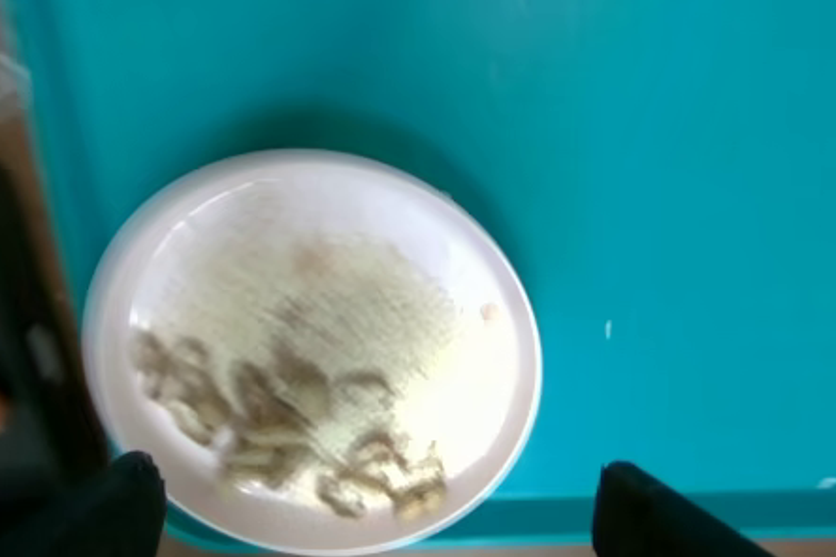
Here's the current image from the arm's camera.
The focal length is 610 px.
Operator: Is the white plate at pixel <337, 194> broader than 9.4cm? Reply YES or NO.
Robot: YES
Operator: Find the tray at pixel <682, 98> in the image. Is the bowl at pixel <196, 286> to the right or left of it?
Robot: left
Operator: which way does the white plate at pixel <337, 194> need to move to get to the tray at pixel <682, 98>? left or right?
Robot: right
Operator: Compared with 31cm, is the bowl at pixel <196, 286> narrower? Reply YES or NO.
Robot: YES
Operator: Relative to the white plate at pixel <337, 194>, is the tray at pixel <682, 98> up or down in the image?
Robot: up
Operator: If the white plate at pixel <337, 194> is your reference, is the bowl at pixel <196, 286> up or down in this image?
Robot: down
